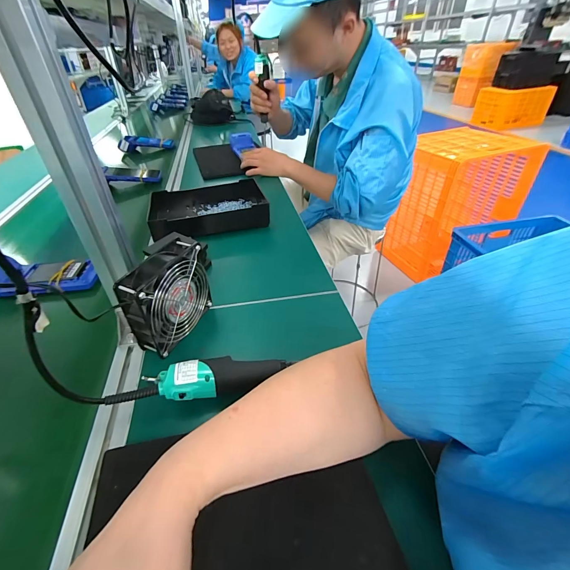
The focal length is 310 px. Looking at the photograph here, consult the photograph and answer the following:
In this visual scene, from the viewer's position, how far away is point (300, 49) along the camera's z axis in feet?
2.296

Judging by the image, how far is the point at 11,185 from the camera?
94.4cm

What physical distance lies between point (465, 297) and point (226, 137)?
1232 mm

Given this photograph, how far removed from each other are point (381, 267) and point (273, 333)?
4.292ft

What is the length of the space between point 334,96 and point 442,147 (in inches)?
29.22

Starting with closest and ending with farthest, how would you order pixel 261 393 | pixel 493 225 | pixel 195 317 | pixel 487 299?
pixel 487 299, pixel 261 393, pixel 195 317, pixel 493 225

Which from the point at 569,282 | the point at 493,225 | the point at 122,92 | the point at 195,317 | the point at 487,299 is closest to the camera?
the point at 569,282

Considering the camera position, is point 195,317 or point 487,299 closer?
point 487,299

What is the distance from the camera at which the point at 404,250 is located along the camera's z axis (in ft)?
5.459

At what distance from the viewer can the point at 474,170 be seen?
157.4 cm

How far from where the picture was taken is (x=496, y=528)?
228 mm

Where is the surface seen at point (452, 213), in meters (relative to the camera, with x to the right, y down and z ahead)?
(0.888, -0.394, 1.747)

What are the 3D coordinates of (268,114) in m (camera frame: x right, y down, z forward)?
(-0.056, -0.508, 0.888)

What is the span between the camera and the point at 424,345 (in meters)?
0.246

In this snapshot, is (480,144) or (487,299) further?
(480,144)

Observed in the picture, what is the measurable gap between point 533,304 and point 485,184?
1663mm

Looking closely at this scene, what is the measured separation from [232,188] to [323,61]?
38.5cm

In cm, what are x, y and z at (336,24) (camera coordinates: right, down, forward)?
(10.8, -57.3, 66.3)

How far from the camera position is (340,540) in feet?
0.873

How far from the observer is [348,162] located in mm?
842

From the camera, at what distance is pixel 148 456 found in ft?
0.952

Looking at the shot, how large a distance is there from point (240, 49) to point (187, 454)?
248.2 cm

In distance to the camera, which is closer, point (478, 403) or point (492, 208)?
point (478, 403)
